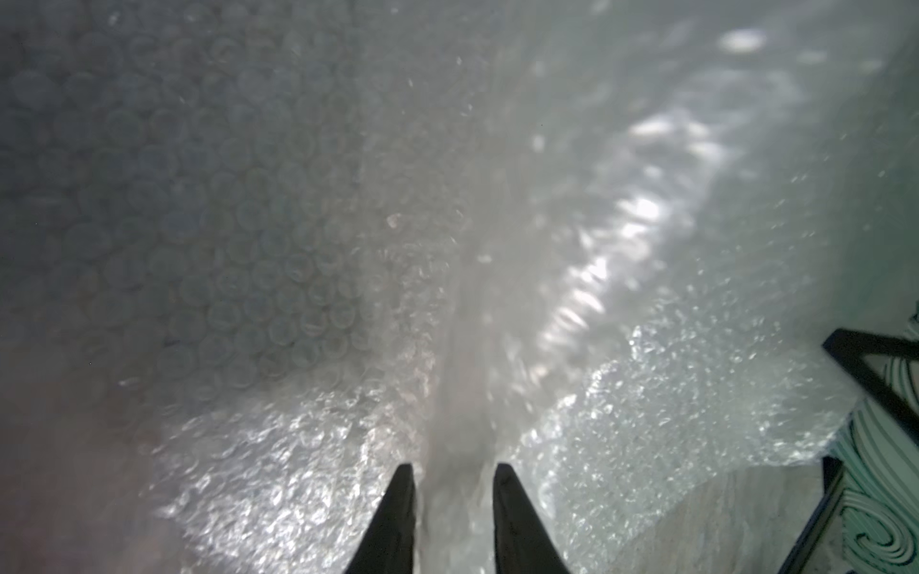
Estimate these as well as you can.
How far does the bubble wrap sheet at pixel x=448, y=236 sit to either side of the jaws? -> left: 0.003 meters
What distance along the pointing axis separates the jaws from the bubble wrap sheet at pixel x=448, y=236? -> 0.070 meters
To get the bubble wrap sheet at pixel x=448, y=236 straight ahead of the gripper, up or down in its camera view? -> up
